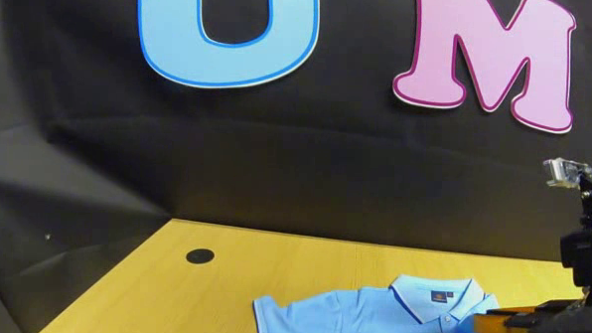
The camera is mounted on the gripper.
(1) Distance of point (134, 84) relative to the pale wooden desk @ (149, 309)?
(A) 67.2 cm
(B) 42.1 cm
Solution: (B)
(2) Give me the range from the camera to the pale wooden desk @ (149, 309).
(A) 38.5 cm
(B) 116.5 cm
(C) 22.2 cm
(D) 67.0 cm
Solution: (A)
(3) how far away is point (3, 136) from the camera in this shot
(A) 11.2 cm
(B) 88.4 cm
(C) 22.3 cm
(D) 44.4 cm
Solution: (D)
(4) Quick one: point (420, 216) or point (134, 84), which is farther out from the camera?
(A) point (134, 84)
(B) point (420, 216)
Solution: (B)
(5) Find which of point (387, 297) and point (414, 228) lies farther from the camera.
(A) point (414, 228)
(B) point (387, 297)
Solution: (A)
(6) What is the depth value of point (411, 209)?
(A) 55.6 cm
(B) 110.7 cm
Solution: (A)
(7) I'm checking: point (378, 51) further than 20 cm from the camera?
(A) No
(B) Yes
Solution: (B)
